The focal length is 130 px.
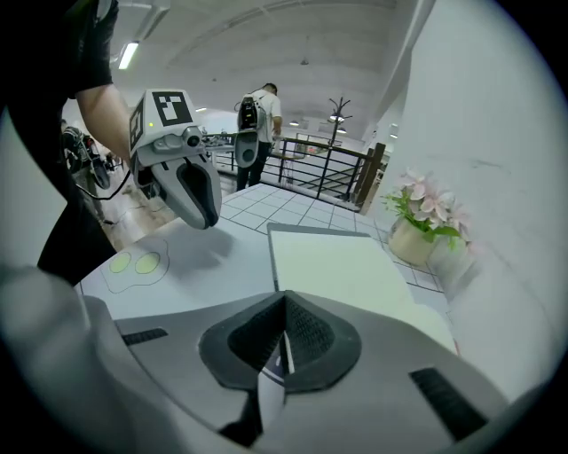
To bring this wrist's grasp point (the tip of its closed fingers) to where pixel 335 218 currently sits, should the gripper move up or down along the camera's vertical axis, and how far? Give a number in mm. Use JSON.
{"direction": "up", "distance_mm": 72}

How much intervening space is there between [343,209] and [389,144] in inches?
176.61

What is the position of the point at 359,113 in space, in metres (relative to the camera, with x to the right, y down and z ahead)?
(2.093, -3.197, 2.871)

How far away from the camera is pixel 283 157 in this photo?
2123 millimetres

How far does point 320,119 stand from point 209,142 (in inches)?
144.94

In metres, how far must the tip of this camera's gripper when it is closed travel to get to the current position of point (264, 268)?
0.090

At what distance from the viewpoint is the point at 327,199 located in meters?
2.552

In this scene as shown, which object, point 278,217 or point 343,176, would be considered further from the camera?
point 343,176

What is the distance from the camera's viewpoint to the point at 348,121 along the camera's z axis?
322.9cm

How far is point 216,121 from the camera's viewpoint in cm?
335.7

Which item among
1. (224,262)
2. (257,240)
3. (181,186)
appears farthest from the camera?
(257,240)

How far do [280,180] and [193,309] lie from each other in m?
2.856

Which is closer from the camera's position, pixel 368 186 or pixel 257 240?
pixel 257 240

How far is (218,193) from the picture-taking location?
0.619 feet

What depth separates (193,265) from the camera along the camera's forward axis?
0.171 meters

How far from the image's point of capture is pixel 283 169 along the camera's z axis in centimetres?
264.8

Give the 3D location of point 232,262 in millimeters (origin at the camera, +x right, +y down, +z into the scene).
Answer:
(-81, 57, 191)

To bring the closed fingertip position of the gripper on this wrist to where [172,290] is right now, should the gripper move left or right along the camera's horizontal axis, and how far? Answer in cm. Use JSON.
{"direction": "left", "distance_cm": 14.1}

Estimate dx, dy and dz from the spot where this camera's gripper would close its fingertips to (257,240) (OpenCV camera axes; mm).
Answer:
(-46, -25, 133)

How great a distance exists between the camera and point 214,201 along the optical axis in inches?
6.98

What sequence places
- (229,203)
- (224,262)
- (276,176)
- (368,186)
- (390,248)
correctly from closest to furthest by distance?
(224,262) → (390,248) → (229,203) → (368,186) → (276,176)

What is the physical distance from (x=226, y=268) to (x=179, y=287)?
7.0 cm

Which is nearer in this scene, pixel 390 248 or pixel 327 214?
pixel 390 248

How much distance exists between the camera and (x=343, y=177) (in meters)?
2.511

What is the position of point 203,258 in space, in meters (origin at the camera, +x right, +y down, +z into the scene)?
(-0.129, 0.051, 0.186)

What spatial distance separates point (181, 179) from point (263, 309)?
18.0cm

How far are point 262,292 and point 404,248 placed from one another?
11.75 inches
